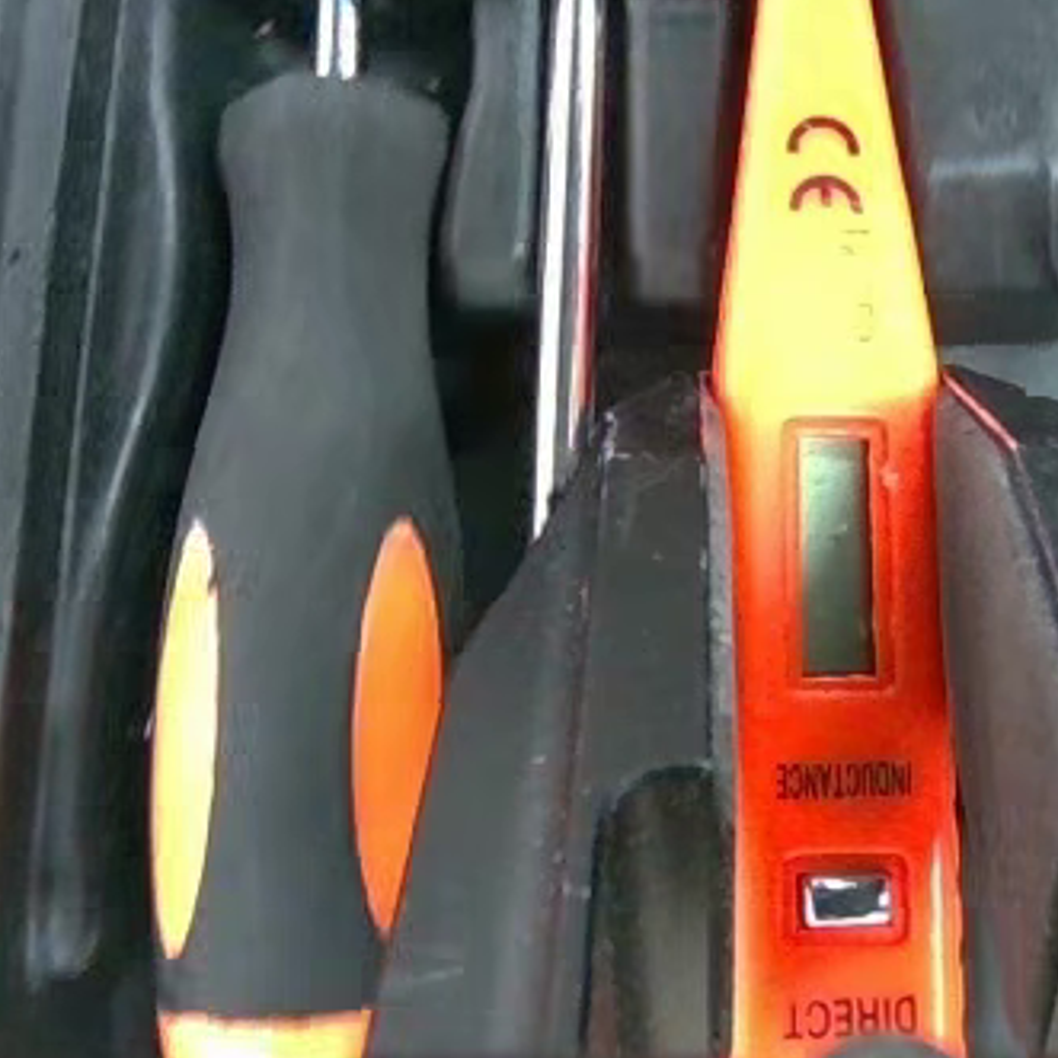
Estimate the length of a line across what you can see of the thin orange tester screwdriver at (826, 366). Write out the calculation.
True span ≈ 1.6 cm
Endpoints: (716, 369), (937, 363)
Apparent span = √((937 − 716)² + (369 − 363)²) = 221 px
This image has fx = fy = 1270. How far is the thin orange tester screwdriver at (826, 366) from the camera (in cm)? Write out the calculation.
Distance = focal length × true span / apparent span = 1270 × 1.6 / 221 = 9.2 cm
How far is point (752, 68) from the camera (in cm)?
10.2
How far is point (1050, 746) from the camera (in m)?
0.065
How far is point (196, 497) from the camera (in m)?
0.097
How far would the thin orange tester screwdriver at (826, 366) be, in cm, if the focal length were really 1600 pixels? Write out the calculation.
Distance = focal length × true span / apparent span = 1600 × 1.6 / 221 = 11.6 cm
